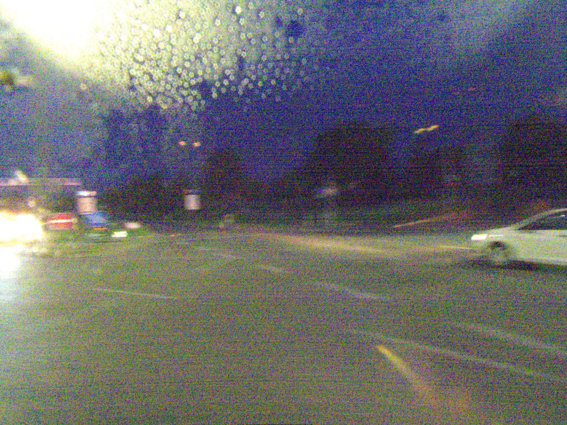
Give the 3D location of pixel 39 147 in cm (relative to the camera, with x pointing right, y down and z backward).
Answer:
(-1013, -262, -1415)

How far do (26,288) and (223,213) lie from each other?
39.8m

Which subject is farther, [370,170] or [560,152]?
[560,152]

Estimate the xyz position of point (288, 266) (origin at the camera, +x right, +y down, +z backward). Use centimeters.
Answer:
(13, 138, -921)

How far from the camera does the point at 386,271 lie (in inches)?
329

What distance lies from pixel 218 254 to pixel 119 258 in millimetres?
3256

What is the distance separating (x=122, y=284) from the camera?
23.5ft

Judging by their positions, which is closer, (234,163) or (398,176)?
(398,176)

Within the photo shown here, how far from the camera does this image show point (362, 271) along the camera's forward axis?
8421 millimetres

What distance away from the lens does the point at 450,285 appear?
6.75 metres

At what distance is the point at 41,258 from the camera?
11649mm

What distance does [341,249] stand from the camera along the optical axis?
12.9m

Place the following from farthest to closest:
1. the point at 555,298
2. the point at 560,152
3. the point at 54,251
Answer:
the point at 560,152 > the point at 54,251 > the point at 555,298

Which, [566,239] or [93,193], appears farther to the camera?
[93,193]

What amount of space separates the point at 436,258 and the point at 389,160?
111 ft

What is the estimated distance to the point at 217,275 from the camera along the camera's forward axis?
322 inches

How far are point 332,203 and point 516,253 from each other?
31.8 m

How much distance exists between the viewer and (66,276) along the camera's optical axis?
320 inches

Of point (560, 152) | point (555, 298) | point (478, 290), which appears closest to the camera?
point (555, 298)

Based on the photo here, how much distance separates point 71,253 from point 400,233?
648 inches

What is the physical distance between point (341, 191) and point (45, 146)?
36268mm

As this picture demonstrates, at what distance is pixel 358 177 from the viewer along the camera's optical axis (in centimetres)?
3967

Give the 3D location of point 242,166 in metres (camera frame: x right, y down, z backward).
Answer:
(-5.49, -5.86, -46.63)
